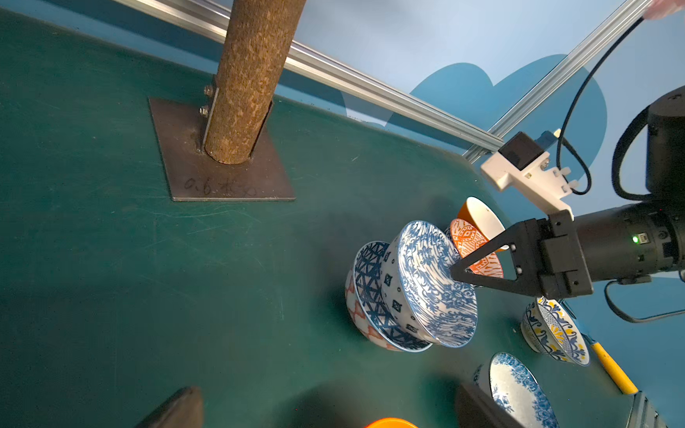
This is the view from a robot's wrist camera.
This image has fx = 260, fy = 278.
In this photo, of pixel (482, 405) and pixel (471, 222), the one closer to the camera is pixel (482, 405).
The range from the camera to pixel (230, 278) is 23.3cm.
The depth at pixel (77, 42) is 28.8cm.
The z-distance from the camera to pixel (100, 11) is 31.2cm.
